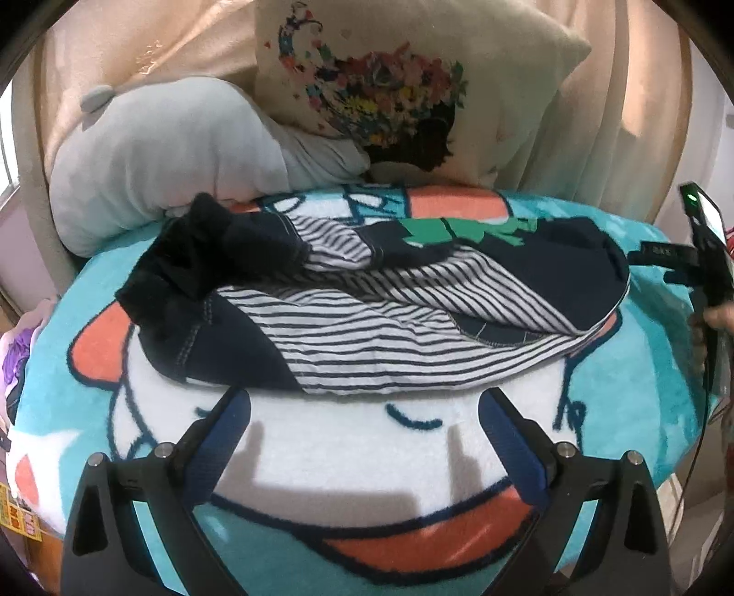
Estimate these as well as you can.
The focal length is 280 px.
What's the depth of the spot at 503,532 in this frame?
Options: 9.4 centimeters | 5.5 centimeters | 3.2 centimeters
9.4 centimeters
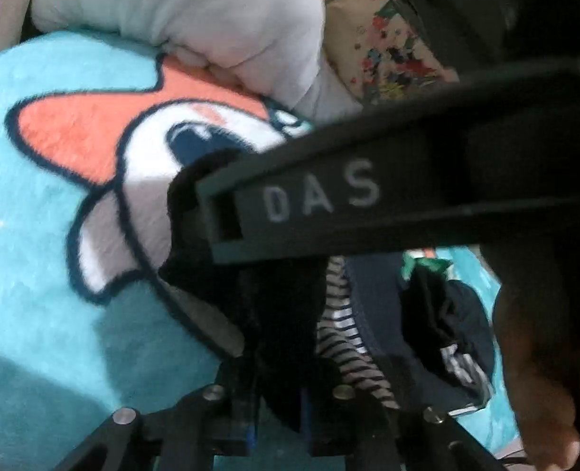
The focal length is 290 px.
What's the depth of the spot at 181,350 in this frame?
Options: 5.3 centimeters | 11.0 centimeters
11.0 centimeters
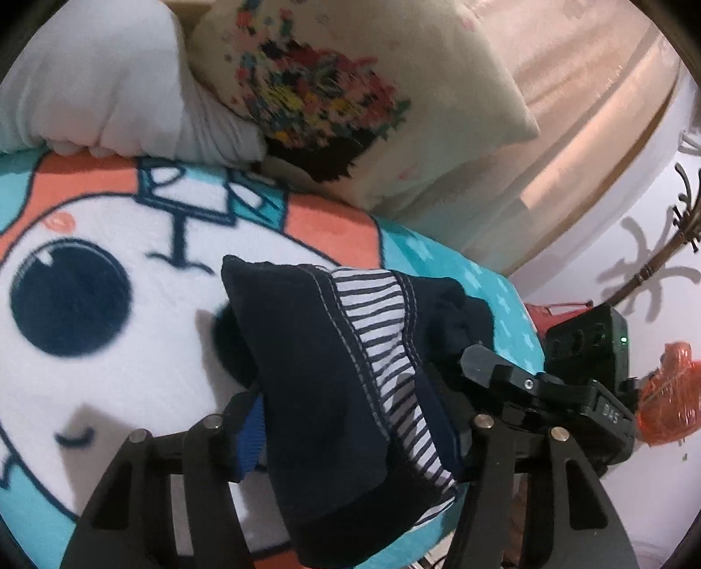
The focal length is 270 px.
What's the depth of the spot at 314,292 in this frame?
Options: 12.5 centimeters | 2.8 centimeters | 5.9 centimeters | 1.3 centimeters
12.5 centimeters
